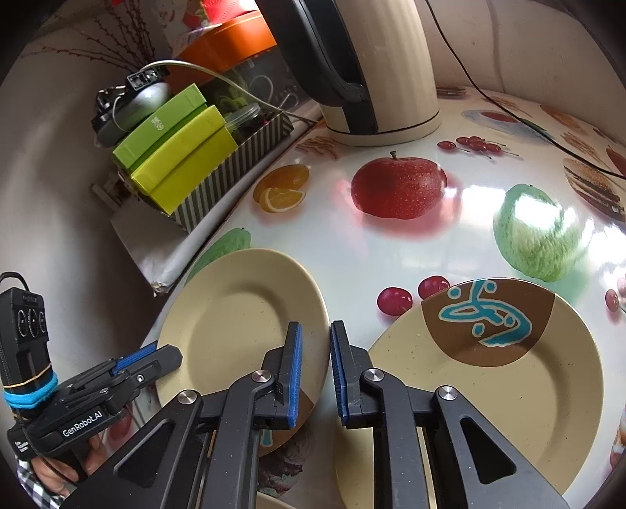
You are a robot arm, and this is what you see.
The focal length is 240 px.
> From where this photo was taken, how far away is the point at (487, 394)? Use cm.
Looks like 8.0 cm.
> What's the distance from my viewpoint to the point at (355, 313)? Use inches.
About 5.5 in.
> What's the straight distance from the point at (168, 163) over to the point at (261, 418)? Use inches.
That's roughly 12.2 in.
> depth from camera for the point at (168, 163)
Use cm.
Approximately 25.1 cm.
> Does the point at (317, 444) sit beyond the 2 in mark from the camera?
yes
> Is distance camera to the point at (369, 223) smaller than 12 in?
yes
